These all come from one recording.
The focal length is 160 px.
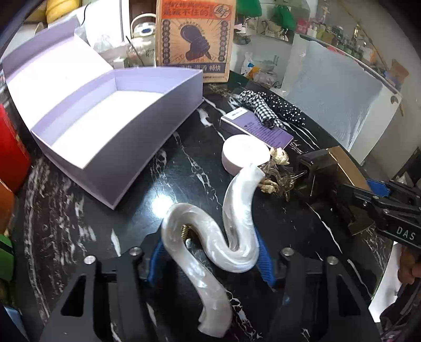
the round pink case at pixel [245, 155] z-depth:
15.4 cm
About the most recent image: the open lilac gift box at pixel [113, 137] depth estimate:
11.0 cm
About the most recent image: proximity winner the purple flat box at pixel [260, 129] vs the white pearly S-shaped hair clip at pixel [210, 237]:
the white pearly S-shaped hair clip
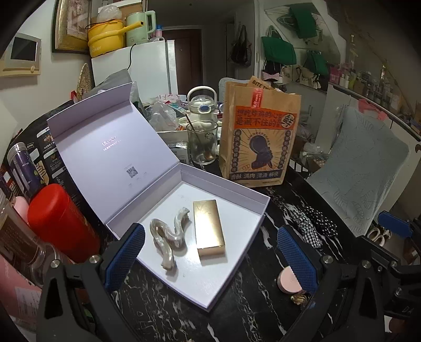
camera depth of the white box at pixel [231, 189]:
33.2 cm
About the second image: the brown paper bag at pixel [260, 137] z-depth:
30.9 cm
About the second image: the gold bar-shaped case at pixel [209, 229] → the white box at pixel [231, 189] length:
10.6 cm
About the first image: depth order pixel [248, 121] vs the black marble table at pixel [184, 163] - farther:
pixel [248, 121]
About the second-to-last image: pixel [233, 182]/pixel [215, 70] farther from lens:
pixel [215, 70]
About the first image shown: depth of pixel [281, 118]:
24.3 cm
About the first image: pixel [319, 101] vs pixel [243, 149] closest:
pixel [243, 149]
